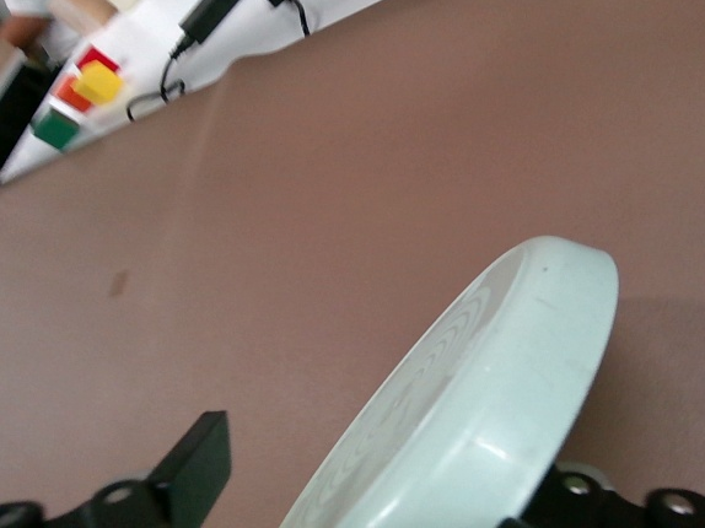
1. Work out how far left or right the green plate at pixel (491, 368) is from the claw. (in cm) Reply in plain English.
To be in line with the green plate at pixel (491, 368), the fingertips should slide 3.2 cm to the right.
